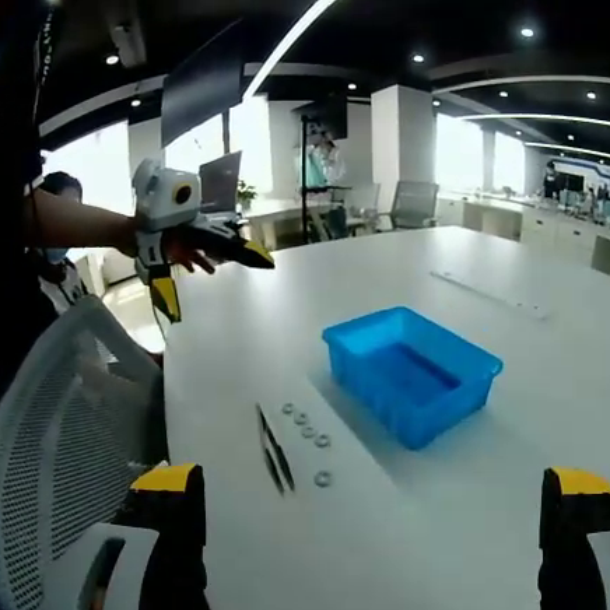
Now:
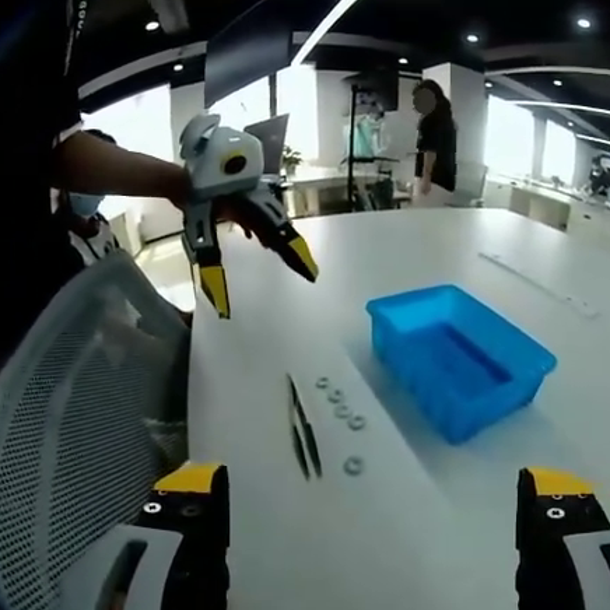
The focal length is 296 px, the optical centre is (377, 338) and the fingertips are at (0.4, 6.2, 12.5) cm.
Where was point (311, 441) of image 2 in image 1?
[283, 461]
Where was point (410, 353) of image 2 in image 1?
[367, 373]
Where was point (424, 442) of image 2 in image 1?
[385, 452]
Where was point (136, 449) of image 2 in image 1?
[122, 483]
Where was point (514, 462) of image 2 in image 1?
[474, 461]
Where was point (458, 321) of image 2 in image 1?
[410, 339]
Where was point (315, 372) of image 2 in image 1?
[280, 400]
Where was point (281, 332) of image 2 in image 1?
[247, 365]
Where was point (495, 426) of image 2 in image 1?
[451, 430]
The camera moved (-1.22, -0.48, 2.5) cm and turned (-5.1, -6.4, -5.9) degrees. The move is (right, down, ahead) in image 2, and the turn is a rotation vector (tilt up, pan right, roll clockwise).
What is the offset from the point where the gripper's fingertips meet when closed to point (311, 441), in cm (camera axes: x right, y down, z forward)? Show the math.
Match in image 1: (283, 461)
Lens distortion: too large to triangulate
Depth by eye ≈ 22.6 cm
Right of the camera ≈ -5.3 cm
Down from the camera ≈ 8.4 cm
From the fingertips = (right, down, depth) − fingertips = (-5.3, 8.4, 22.6) − (0.4, 6.2, 12.5) = (-5.7, 2.2, 10.1) cm
Between the fingers? no
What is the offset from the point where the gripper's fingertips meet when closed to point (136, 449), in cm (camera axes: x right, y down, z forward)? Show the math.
Match in image 1: (122, 483)
Lens distortion: too large to triangulate
Depth by eye ≈ 17.6 cm
Right of the camera ≈ -20.5 cm
Down from the camera ≈ 9.5 cm
From the fingertips = (right, down, depth) − fingertips = (-20.5, 9.5, 17.6) − (0.4, 6.2, 12.5) = (-20.9, 3.3, 5.1) cm
Between the fingers? no
